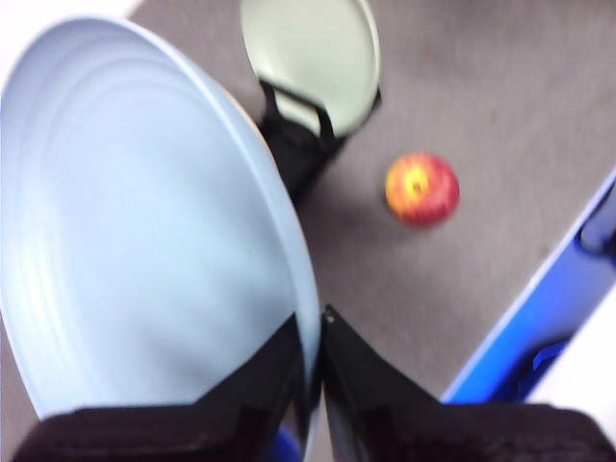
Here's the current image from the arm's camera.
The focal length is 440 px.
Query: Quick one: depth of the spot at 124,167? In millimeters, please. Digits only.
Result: 180
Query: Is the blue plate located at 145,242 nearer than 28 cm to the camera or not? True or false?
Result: true
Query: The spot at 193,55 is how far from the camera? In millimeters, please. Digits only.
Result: 712
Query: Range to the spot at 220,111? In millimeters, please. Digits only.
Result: 111
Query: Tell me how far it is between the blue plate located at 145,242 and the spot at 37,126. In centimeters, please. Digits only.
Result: 7.5
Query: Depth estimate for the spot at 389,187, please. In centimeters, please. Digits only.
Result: 46.4
